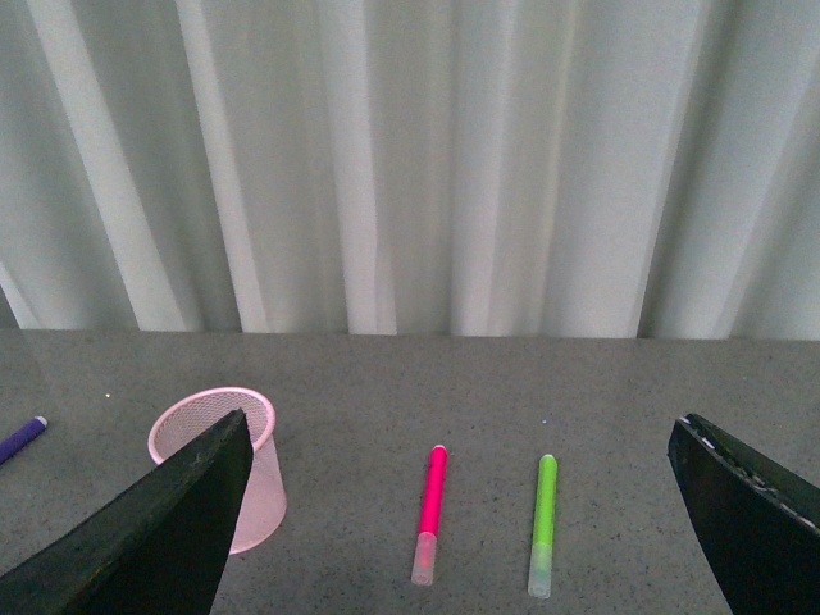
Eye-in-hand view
How far is it from the fingertips to the pink pen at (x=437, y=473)?
A. 36 centimetres B. 6 centimetres C. 20 centimetres D. 11 centimetres
Answer: A.
From the wrist cam's point of view, where is the green marker relative to the gripper's aim, horizontally and vertically?
A. left 8 centimetres; down 28 centimetres B. right 8 centimetres; up 28 centimetres C. left 8 centimetres; up 28 centimetres D. right 8 centimetres; down 28 centimetres
Answer: D.
How far is the green marker in front of your fingers, counting only the gripper's forward direction?
A. 7 centimetres B. 14 centimetres
Answer: B.
